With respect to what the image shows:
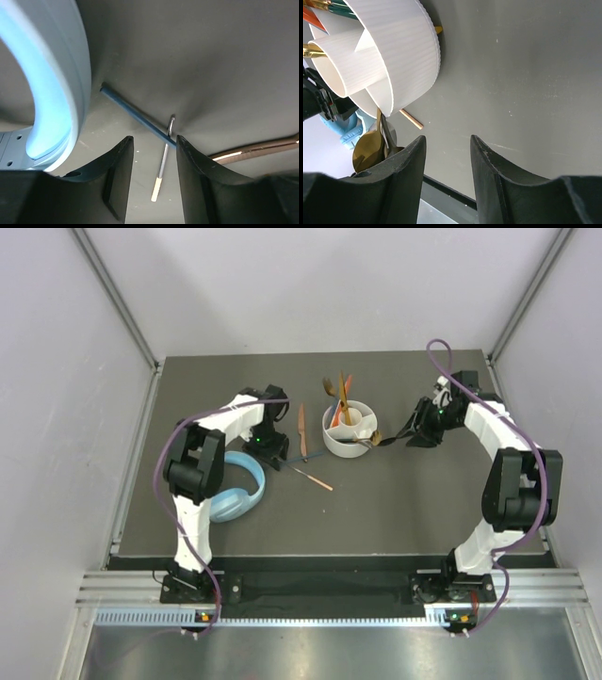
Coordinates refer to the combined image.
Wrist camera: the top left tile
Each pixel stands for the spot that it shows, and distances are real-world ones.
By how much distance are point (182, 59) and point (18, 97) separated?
12.0cm

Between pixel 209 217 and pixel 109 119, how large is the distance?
10.5 centimetres

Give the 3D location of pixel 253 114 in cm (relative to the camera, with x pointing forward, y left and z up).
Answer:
(13.7, -7.6, -0.2)

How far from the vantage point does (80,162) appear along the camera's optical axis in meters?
0.209

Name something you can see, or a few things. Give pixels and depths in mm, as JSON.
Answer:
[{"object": "thin dark teal chopstick", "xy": [135, 113], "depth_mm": 138}, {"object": "dark counter", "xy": [210, 56], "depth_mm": 103}]

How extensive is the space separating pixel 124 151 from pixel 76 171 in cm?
4.1

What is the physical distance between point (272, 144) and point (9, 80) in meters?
0.213

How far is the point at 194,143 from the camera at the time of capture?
0.169 metres

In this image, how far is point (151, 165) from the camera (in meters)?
0.206

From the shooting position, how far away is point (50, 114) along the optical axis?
90 mm

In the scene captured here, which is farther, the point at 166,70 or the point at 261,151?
the point at 261,151

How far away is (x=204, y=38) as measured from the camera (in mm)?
95

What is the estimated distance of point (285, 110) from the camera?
5.22 inches

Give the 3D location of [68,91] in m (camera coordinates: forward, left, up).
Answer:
(0.070, 0.032, 0.008)

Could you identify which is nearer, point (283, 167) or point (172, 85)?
point (172, 85)

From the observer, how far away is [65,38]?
2.64 inches

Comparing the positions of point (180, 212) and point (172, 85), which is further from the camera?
point (180, 212)

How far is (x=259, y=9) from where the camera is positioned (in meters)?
0.084
